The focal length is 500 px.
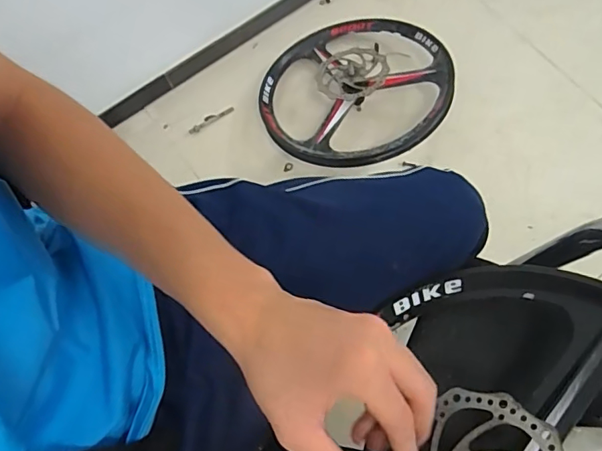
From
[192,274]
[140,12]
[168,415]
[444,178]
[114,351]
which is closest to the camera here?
[192,274]

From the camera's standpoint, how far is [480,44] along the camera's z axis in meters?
1.192

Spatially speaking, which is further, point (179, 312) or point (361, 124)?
point (361, 124)

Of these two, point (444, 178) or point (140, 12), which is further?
point (140, 12)

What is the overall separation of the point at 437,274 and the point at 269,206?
0.179 m

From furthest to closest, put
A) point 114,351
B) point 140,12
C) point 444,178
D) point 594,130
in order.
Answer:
1. point 594,130
2. point 140,12
3. point 444,178
4. point 114,351

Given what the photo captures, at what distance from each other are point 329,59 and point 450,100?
28.8 centimetres

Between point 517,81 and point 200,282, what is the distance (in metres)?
1.090

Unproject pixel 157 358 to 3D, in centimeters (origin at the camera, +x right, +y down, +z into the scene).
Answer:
(-12.7, 11.9, 44.7)

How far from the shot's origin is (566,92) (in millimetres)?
1133

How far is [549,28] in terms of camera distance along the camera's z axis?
118.8 centimetres

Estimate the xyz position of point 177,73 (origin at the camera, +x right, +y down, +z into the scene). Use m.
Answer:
(-0.275, -0.340, 1.179)

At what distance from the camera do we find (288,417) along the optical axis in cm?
27.6

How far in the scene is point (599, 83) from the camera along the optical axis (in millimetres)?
1133

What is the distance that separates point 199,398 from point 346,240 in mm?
199

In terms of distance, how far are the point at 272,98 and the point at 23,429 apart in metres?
0.903

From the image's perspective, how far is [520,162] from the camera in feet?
3.434

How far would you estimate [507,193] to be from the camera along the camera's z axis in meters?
1.027

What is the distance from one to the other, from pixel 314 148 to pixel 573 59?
2.249ft

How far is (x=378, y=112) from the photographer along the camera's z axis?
115.3 centimetres

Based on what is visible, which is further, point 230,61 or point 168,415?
point 230,61

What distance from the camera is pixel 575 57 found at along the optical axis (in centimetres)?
116.0

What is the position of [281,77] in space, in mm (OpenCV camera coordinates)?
(-40, -330, 1151)
